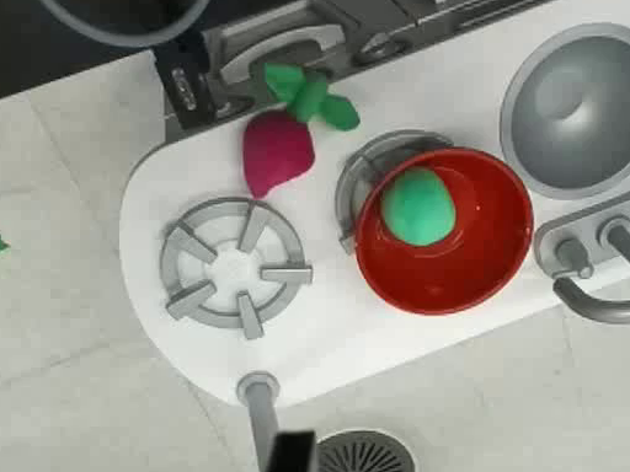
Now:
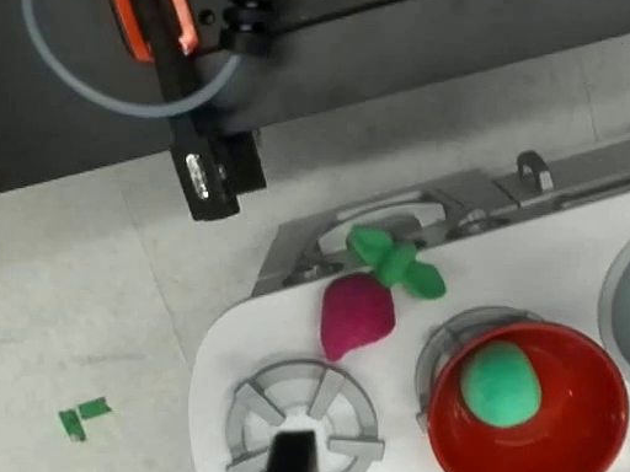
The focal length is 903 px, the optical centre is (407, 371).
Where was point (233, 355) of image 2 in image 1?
[160, 199]
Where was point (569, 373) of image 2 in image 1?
[476, 190]
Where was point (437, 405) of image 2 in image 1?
[362, 232]
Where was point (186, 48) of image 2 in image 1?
out of view
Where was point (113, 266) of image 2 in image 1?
out of view
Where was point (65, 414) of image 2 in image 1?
out of view
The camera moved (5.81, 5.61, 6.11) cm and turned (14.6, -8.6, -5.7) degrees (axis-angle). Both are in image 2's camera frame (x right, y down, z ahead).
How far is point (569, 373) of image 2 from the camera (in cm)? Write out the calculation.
In image 1: (476, 190)
Lens distortion: small
With the camera's turn undone = (476, 190) rotated by (-14.6, 8.6, 5.7) degrees = (619, 436)
Shift in y = 436 - 373 = 63 px
Pixels from centre = 436 - 371 = 65 px
Depth = (focal length * move down - pixels from centre * move ahead) / shift = (903 * 5.61 - 65 * 6.11) / 63 = (5065.83 - 397.15) / 63 = 4668.68 / 63 = 74.1 cm
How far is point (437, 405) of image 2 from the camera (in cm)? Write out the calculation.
In image 1: (362, 232)
Lens distortion: small
With the camera's turn undone = (362, 232) rotated by (-14.6, 8.6, 5.7) degrees = (501, 466)
Shift in x = 501 - 437 = 64 px
Pixels from centre = 501 - 407 = 94 px
Depth = (focal length * move right - pixels from centre * move ahead) / shift = (903 * 5.81 - 94 * 6.11) / 64 = (5246.43 - 574.34) / 64 = 4672.09 / 64 = 73.0 cm
